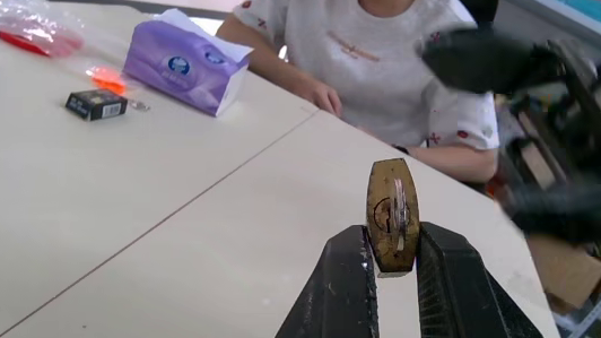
Measured point to point, the brass padlock at (390, 215) and the person at (366, 23) are 34.9 inches apart.
The true width of the brass padlock at (390, 215) is 0.4 inches.
